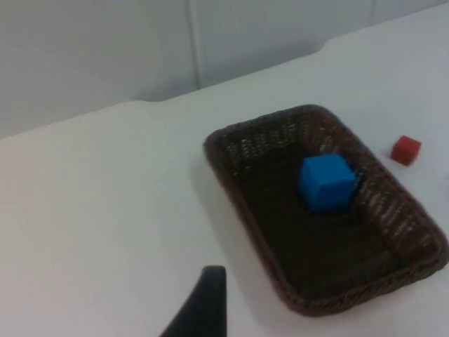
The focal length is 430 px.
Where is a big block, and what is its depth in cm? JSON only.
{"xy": [326, 181], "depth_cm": 51.9}
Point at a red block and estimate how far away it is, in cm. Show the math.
Location: (406, 149)
Edge pixels: (399, 163), (411, 137)
Apparent size = √((411 − 399)² + (163 − 137)²) = 29 px
Actual size ≈ 3.9 cm
Depth = focal length × actual size ÷ apparent size = 430 × 3.9 ÷ 29 = 57.8 cm
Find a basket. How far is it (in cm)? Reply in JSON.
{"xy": [228, 176], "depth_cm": 53.0}
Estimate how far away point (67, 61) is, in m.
0.660
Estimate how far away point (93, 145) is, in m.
0.682
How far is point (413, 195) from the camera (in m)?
0.585
